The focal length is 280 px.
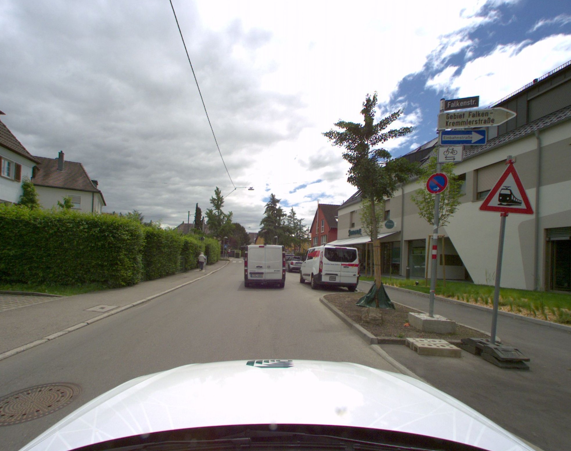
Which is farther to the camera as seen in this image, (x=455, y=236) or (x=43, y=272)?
(x=455, y=236)

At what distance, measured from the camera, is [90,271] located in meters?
9.58

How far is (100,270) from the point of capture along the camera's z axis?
32.1 ft

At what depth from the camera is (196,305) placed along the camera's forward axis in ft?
26.0

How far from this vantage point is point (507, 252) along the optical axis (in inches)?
561

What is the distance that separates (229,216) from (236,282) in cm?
4299

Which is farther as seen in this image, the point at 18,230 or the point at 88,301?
the point at 18,230

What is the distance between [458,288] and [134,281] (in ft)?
43.8

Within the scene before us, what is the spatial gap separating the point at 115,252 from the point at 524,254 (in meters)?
17.4

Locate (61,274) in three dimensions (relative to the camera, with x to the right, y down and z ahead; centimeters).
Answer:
(-777, 164, 909)

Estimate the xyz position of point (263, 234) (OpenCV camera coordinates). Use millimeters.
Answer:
(-3824, 1595, 45845)

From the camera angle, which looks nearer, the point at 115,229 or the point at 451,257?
the point at 115,229

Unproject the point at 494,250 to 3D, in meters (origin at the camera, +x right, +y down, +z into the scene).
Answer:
(10.36, 1.28, 14.86)

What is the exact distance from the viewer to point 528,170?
13792 millimetres

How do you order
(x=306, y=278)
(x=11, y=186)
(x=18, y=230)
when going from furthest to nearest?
(x=11, y=186)
(x=306, y=278)
(x=18, y=230)

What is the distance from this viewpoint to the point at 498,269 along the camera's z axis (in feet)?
47.9

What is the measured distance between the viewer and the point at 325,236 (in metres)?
45.5

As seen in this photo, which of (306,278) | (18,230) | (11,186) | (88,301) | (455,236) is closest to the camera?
(88,301)

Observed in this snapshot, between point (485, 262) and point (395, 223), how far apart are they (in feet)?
26.6

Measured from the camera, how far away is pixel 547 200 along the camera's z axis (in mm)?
12885

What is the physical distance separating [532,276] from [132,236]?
56.3ft

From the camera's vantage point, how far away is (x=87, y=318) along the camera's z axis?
593cm

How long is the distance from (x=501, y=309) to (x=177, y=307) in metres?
8.97
